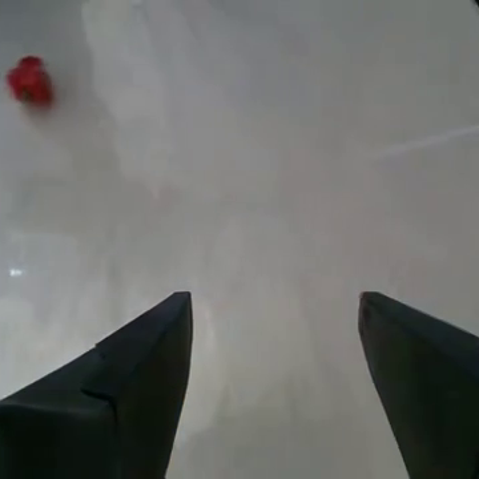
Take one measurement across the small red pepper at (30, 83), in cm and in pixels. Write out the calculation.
Physical size ≈ 2.3 cm
Opposite edges: (12, 92), (48, 76)
Size in pixels = √((48 - 12)² + (92 - 76)²) = 39 px
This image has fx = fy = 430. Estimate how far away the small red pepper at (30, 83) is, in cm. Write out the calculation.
Depth = focal length · physical size / size in pixels = 430 · 2.3 / 39 = 25.4 cm
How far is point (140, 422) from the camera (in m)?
0.066
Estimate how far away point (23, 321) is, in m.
0.218
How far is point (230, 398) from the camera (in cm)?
20.1
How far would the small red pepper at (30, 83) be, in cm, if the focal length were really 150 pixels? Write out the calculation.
Depth = focal length · physical size / size in pixels = 150 · 2.3 / 39 = 8.8 cm
